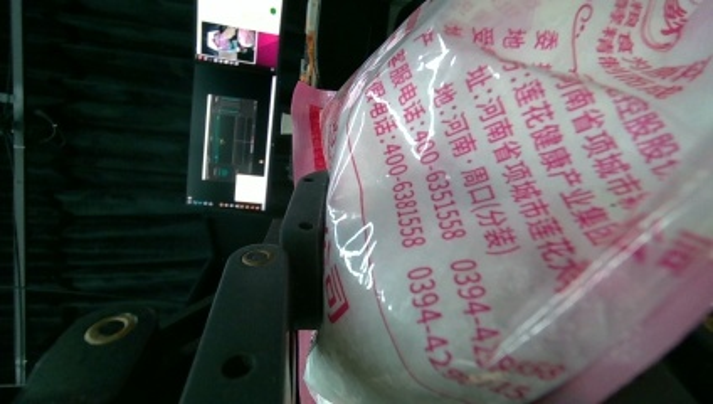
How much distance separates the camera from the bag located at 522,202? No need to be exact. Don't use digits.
Seven centimetres.
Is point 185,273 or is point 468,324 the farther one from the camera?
Point 185,273.
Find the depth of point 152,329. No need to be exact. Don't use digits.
Six centimetres.
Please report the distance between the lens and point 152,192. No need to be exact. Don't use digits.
One hundred ninety-one centimetres.
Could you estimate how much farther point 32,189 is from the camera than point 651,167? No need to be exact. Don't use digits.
One hundred eighty-three centimetres.
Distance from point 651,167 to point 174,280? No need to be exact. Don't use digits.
Two hundred twenty-three centimetres.
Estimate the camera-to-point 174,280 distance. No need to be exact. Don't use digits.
One hundred ninety-eight centimetres.
